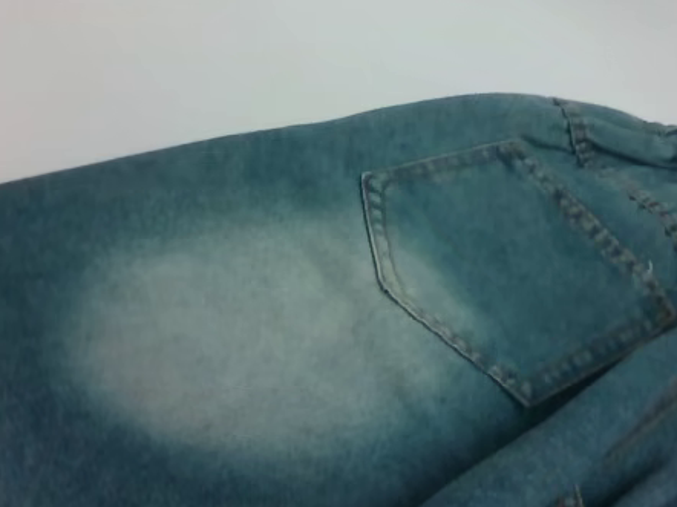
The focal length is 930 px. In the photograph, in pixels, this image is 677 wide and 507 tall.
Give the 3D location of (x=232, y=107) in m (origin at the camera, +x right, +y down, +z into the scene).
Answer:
(-0.046, -0.062, 0.399)

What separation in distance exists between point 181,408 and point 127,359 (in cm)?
2.3

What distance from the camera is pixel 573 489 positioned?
0.306 m

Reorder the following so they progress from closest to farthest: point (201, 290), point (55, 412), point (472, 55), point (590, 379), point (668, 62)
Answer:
point (55, 412), point (201, 290), point (590, 379), point (472, 55), point (668, 62)

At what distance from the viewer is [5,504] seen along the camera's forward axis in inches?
9.53

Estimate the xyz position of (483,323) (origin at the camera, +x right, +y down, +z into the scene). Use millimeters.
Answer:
(56, 27, 365)

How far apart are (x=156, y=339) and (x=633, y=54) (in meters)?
0.420

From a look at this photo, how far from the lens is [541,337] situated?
37.4 centimetres

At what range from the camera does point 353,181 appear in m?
0.387

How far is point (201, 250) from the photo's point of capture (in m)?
0.330

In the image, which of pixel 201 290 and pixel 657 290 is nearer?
pixel 201 290

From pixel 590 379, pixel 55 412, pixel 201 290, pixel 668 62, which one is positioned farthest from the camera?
pixel 668 62

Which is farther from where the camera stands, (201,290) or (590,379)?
(590,379)

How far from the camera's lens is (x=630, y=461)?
33.2 cm

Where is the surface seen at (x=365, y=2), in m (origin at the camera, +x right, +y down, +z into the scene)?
(0.014, -0.136, 0.511)

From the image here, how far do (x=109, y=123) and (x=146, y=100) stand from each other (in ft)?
0.080

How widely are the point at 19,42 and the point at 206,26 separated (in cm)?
9.3

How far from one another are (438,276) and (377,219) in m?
0.034

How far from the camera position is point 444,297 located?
366mm

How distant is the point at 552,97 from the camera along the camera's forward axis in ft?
1.722

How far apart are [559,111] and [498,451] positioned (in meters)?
0.212

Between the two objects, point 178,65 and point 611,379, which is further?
point 178,65

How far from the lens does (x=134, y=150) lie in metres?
0.355
